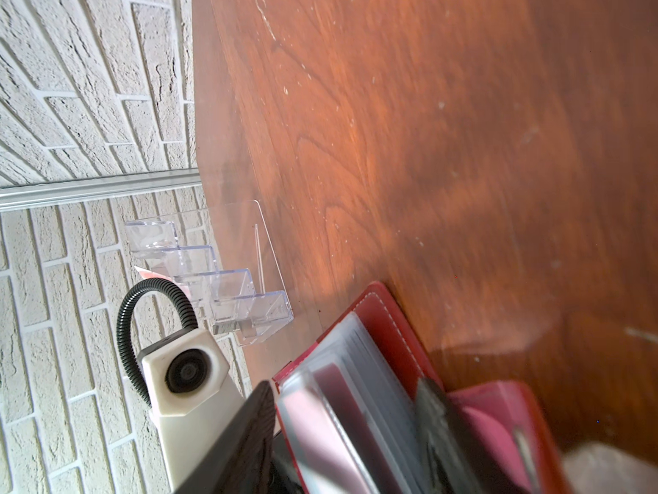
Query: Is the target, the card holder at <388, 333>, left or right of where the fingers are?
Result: right
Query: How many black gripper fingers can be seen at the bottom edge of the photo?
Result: There are two black gripper fingers.
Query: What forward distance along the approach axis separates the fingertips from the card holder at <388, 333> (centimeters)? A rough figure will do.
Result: 2
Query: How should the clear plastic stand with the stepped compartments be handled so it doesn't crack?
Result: Gently, without squeezing hard
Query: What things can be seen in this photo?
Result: A wooden surface, a clear plastic tiered stand, a white device with a black ribbed tube, red items with stitched edges, clear plastic sleeves, gripper fingers and a white brick wall are in view.
